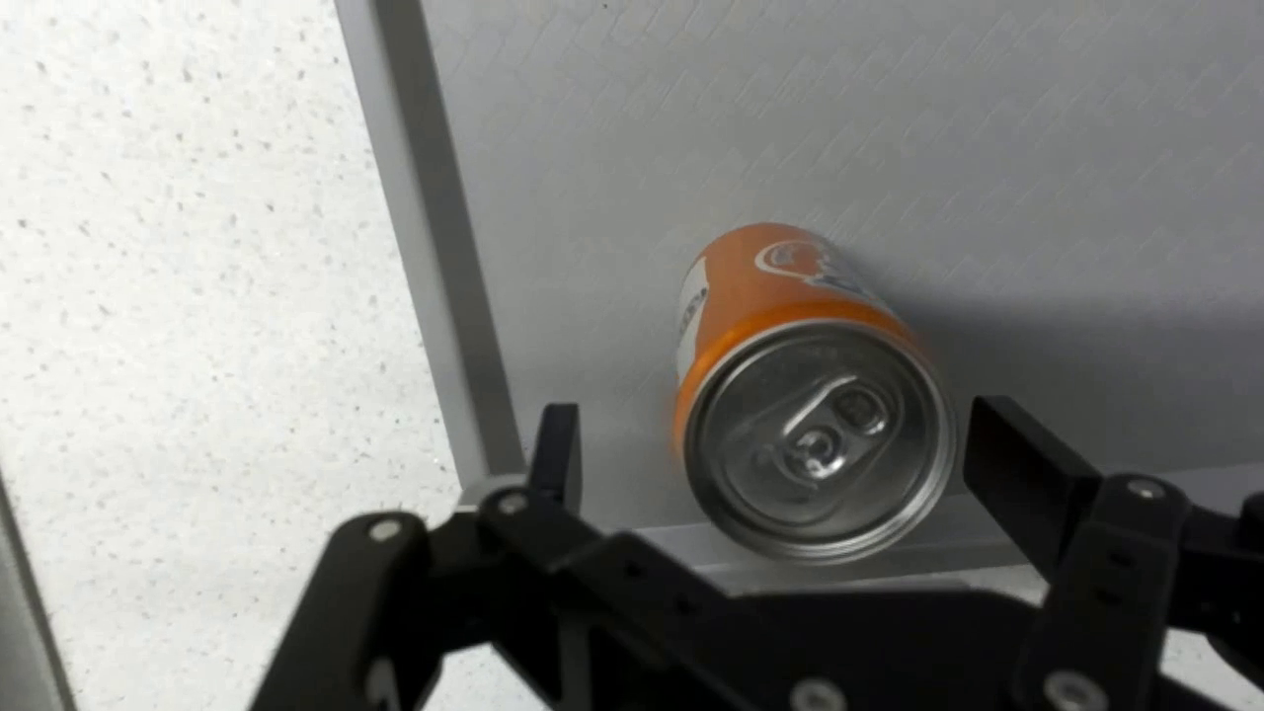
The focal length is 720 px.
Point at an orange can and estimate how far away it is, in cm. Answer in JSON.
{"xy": [814, 428], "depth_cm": 14.5}
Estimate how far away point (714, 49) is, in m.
0.217
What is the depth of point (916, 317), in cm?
24.0
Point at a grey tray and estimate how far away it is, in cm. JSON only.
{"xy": [1011, 141], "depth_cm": 22.1}
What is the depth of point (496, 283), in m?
0.244
